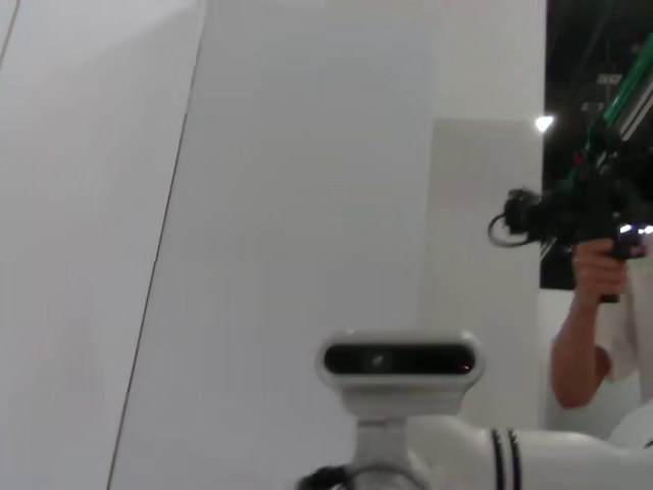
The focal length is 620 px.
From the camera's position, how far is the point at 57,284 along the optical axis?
27.06 inches

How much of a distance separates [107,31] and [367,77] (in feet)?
1.39

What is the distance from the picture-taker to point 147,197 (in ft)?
2.90

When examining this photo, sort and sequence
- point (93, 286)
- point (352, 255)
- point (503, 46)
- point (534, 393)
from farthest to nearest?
point (503, 46) → point (534, 393) → point (352, 255) → point (93, 286)

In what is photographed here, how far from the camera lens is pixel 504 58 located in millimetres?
2097

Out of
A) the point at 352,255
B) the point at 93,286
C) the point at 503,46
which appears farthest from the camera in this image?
the point at 503,46

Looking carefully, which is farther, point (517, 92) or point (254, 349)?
point (517, 92)

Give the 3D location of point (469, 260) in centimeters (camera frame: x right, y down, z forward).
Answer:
(45.1, 3.9, 187.0)

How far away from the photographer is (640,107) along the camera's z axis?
12.341 feet

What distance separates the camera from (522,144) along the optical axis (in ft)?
6.55

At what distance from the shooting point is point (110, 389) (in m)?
0.82

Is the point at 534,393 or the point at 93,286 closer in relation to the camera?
the point at 93,286

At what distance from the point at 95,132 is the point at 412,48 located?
1.795 ft

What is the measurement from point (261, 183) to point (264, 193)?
1.8 centimetres

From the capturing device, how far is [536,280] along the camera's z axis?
6.051 feet

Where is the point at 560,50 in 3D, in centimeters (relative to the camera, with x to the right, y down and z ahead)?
(167.0, -137.0, 435.1)

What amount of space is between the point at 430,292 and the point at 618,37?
321.8 cm

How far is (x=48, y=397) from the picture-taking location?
68.3 cm

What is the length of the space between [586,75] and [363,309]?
430.6 cm

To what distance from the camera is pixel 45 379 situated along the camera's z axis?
676 millimetres

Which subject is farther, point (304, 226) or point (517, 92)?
point (517, 92)

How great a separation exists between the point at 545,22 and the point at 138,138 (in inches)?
69.30

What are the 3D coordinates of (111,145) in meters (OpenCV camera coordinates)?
(-0.260, -0.128, 0.781)
